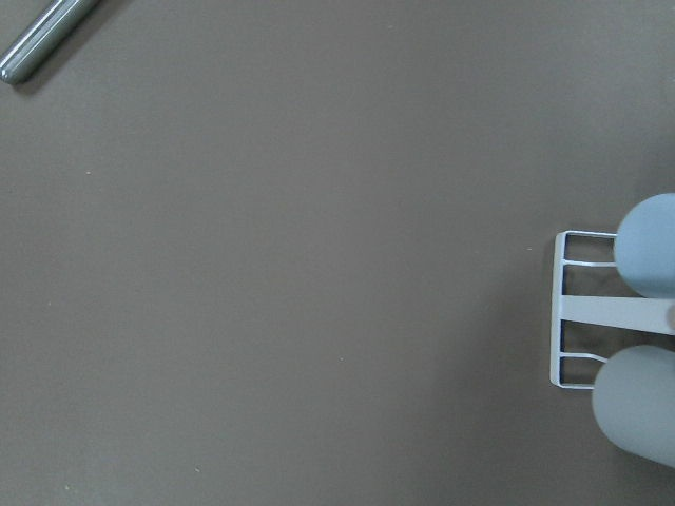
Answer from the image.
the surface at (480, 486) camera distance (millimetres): 400
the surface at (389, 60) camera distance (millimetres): 426
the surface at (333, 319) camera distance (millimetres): 410
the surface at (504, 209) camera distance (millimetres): 417
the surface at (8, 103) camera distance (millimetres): 419
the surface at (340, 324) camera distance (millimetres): 410
